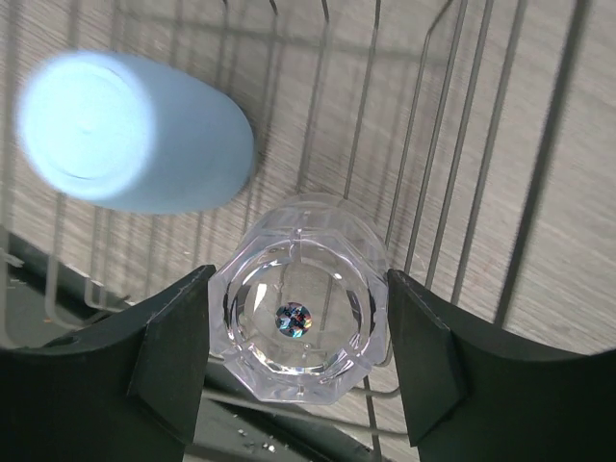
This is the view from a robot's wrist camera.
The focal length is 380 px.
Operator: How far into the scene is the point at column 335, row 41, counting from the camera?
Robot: It's roughly 0.241 metres from the lens.
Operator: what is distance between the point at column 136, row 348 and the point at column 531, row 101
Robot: They're about 0.259 metres apart.
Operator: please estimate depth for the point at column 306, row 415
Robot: It's 0.280 metres away.
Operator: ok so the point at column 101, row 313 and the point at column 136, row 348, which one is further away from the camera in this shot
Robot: the point at column 101, row 313
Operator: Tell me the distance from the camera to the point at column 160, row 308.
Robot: The depth is 0.097 metres.
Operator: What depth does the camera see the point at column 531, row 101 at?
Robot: About 0.235 metres.
